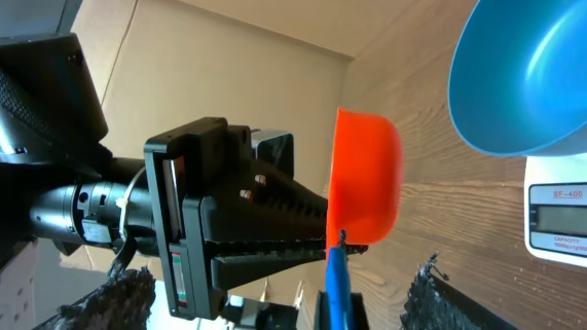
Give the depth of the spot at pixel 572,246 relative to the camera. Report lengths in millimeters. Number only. 262
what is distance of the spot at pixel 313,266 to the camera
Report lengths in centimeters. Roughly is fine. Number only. 92
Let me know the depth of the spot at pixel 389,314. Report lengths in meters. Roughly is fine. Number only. 0.51
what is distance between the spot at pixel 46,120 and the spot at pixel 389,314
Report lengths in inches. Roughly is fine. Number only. 20
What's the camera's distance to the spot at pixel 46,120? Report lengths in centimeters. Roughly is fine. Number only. 16
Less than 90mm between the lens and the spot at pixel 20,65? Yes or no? no
